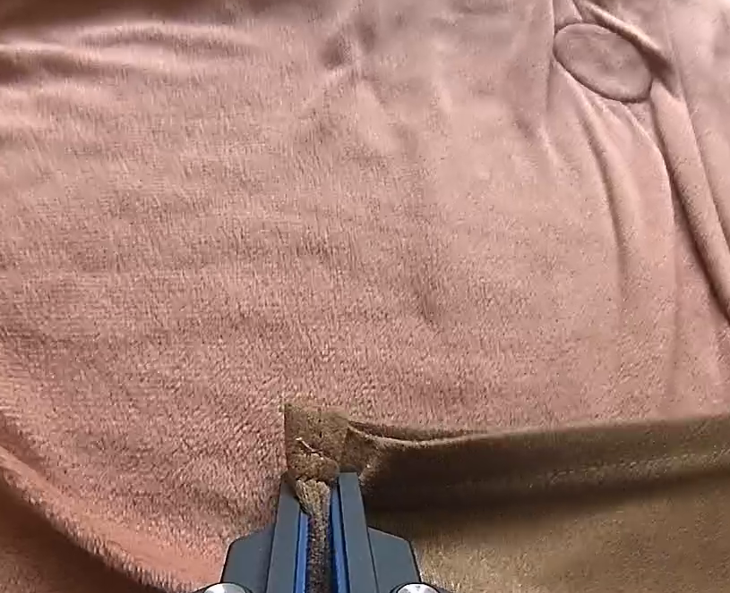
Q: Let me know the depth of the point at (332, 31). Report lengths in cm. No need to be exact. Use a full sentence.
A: By my estimate, the point at (332, 31) is 21 centimeters from the camera.
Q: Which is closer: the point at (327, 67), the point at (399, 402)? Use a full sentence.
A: The point at (327, 67) and the point at (399, 402) differ in depth, and the closer of them is the point at (399, 402).
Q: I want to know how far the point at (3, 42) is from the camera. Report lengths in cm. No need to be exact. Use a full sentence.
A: The point at (3, 42) lies at roughly 20 centimeters from the camera.
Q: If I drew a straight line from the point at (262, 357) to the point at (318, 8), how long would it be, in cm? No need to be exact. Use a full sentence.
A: The segment joining the point at (262, 357) and the point at (318, 8) has a length of 17 centimeters.
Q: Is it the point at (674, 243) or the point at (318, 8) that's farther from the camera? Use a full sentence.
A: In terms of distance to the camera, between the point at (674, 243) and the point at (318, 8) the larger belongs to the point at (318, 8).
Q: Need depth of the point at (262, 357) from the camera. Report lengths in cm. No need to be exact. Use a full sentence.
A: From the lens, the point at (262, 357) is about 13 centimeters away.
